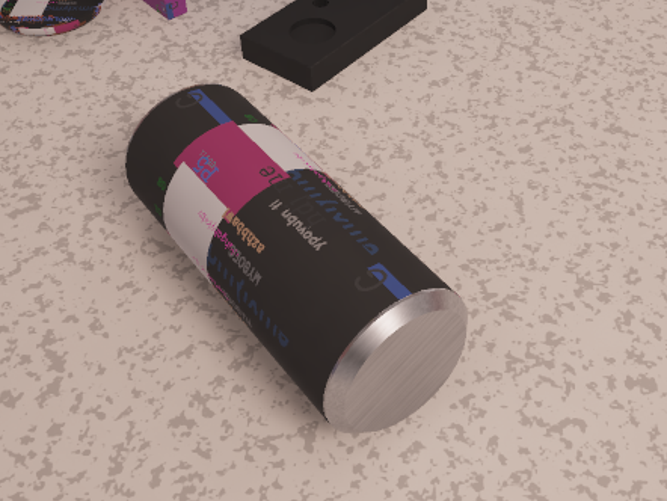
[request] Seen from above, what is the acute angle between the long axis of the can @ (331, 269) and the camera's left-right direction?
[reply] 55°
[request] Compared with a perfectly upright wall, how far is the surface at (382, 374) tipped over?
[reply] 0°
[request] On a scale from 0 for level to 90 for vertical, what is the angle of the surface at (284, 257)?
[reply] 31°
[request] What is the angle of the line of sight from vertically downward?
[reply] 44°
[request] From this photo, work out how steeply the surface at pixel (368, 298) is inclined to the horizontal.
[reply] 11°
